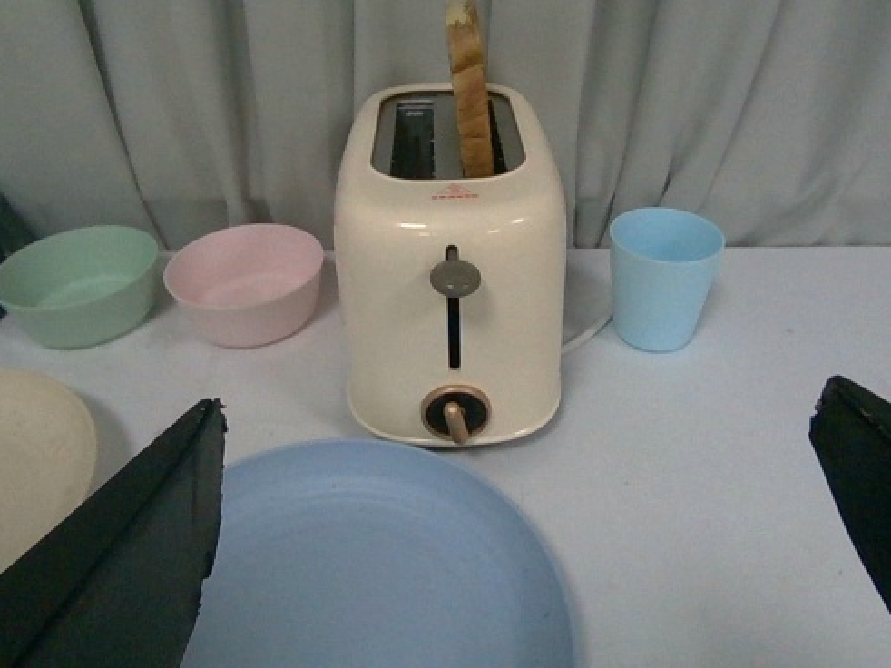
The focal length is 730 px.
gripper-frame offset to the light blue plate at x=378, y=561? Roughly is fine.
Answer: 4cm to the left, 26cm down, 16cm forward
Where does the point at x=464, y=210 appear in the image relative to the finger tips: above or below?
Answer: above
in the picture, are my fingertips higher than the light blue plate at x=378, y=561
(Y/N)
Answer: Y
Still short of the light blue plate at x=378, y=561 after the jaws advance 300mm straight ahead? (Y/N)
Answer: N
